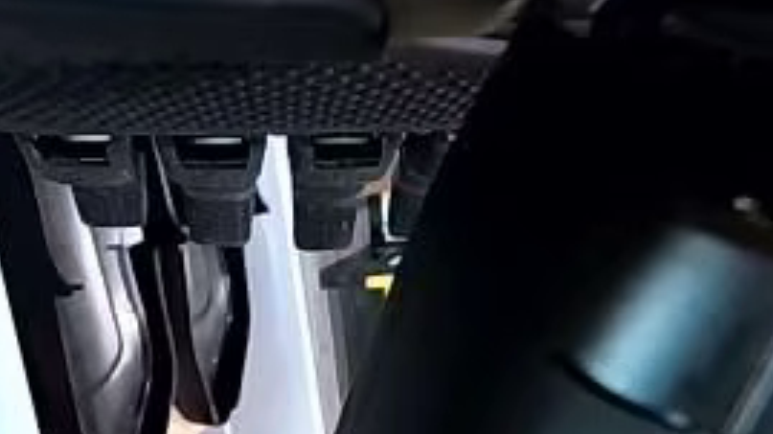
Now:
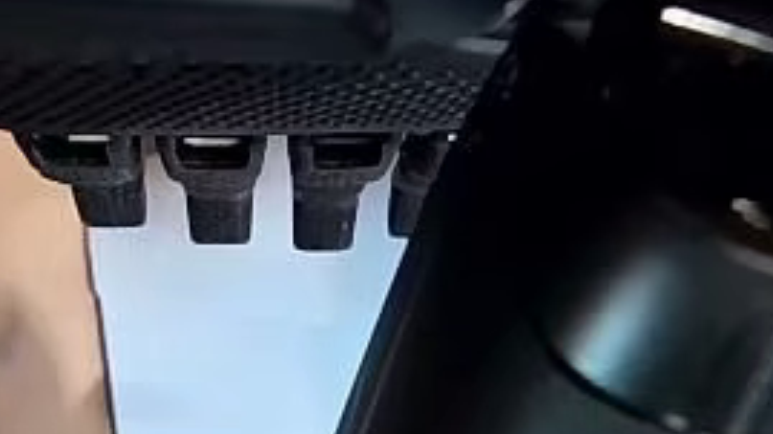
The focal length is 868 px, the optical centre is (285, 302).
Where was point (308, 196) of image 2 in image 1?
on the gripper
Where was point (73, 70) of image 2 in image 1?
on the gripper
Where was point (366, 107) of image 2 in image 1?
on the gripper
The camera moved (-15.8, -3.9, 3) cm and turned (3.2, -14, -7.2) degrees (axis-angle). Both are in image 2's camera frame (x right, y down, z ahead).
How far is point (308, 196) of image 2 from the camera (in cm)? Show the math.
In image 1: it moves with the camera, so can't triangulate
Depth ~ 15.0 cm
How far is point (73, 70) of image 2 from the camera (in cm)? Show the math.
In image 1: it moves with the camera, so can't triangulate
Depth ~ 7.8 cm
